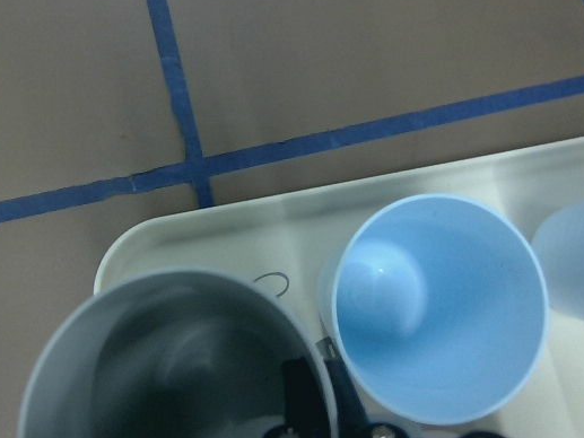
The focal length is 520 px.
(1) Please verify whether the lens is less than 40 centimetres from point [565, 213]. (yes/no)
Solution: Yes.
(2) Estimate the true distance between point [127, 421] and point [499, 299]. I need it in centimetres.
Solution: 14.3 centimetres.
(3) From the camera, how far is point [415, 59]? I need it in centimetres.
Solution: 27.5 centimetres.
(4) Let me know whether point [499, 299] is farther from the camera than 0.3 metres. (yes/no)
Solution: No.
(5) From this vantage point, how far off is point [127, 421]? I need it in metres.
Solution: 0.180 metres.
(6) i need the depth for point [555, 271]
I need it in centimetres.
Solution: 23.3 centimetres.
